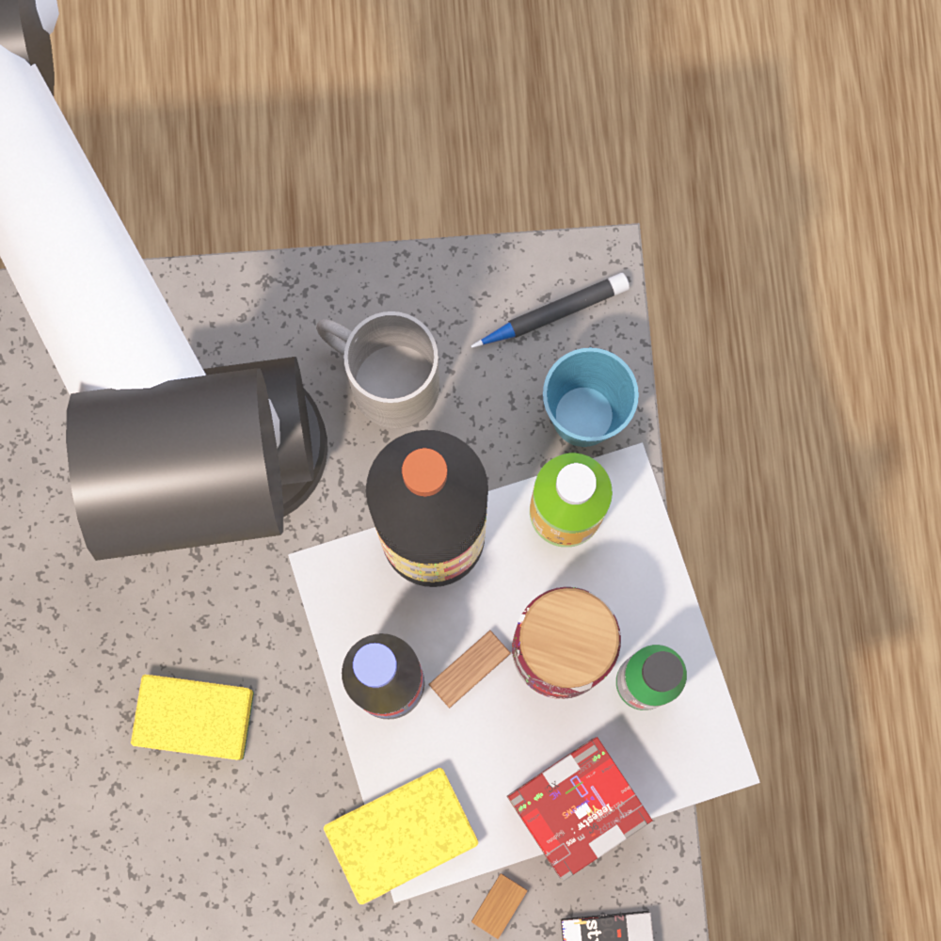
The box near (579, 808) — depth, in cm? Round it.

136 cm

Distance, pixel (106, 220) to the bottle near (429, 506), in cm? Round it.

29 cm

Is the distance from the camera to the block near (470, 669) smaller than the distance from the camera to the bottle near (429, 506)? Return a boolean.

false

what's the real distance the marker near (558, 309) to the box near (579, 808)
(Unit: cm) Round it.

42 cm

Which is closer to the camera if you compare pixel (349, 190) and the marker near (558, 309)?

the marker near (558, 309)

